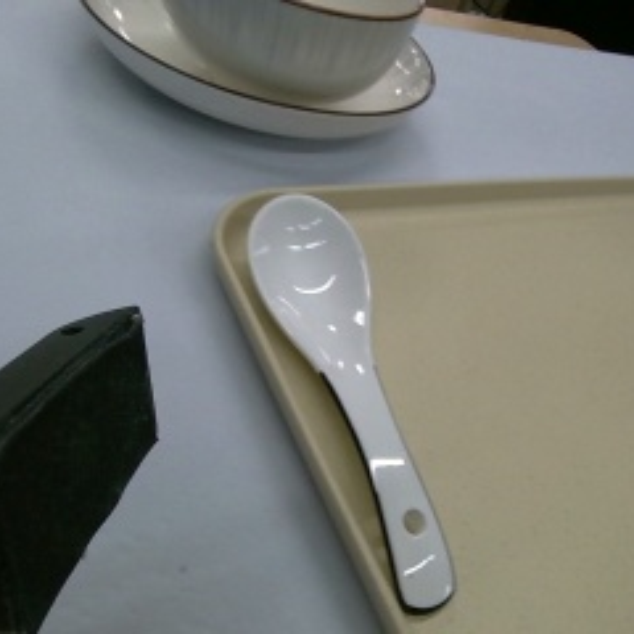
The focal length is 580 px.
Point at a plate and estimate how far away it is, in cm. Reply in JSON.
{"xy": [199, 93], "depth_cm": 23.4}
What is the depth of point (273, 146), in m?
0.27
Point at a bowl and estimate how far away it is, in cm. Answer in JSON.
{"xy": [307, 46], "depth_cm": 22.1}
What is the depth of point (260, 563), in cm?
14.2
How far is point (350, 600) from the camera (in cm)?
14.3
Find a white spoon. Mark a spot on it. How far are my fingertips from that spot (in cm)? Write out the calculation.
Where the fingertips would meet: at (426, 327), depth ≈ 11.2 cm
White spoon: at (307, 252), depth ≈ 19.7 cm
Ahead = object depth - fingertip depth = 19.7 - 11.2 = 8.5 cm
Right of the fingertips ≈ -3.3 cm
Down from the fingertips ≈ -2.4 cm
Total distance = sqrt(ahead^2 + right^2 + down^2) = sqrt(8.5^2 + (-3.3)^2 + (-2.4)^2) = 9.4 cm
